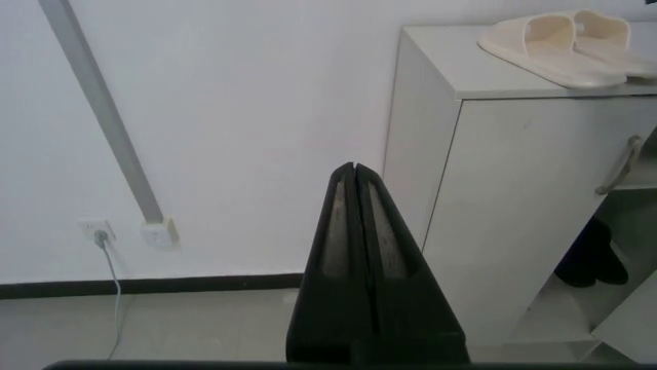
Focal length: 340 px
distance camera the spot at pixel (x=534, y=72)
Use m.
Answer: 0.381 metres.
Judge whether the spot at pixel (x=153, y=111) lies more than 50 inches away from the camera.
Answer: Nope.
